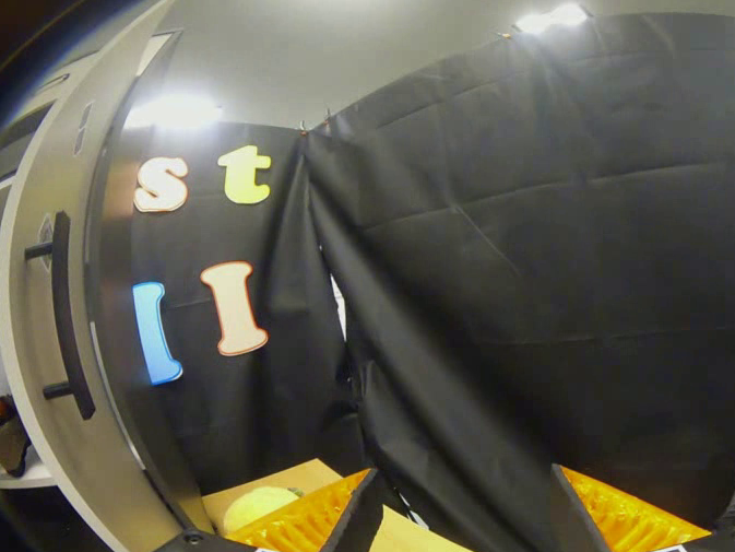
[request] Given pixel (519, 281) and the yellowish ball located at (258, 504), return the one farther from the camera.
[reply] Pixel (519, 281) sits farther back.
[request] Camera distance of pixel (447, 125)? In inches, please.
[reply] I'd say 33.3 inches.
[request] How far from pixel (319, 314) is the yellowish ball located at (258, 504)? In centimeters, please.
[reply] Looks like 73.8 centimeters.
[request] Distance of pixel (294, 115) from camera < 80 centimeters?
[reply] No.
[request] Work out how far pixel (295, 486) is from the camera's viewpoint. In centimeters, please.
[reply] Its depth is about 73.9 centimeters.
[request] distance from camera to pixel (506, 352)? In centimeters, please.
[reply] The camera is 70.1 centimeters from pixel (506, 352).
